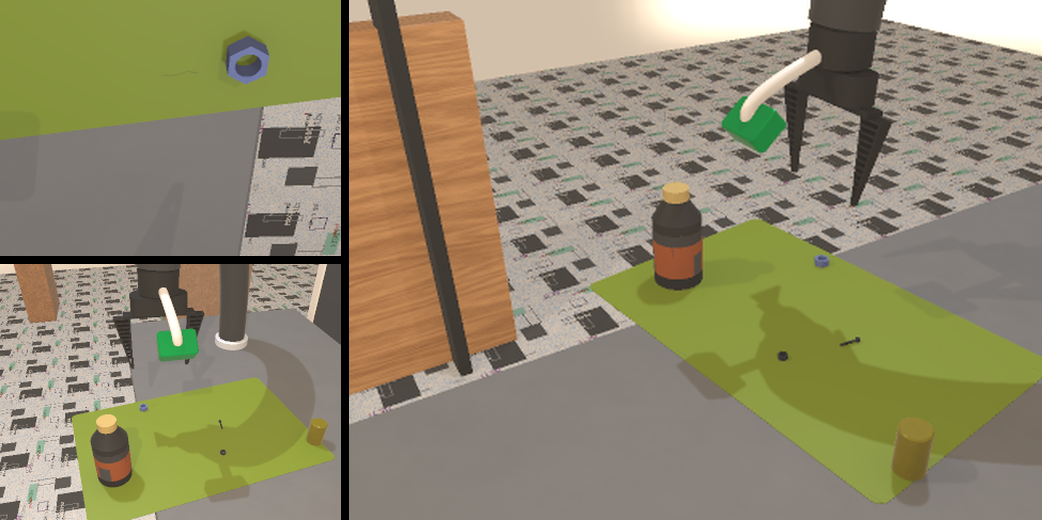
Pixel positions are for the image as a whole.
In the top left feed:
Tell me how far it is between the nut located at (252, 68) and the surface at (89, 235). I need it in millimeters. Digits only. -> 136
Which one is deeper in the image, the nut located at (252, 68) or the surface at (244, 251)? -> surface at (244, 251)
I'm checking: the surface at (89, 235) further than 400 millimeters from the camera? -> No.
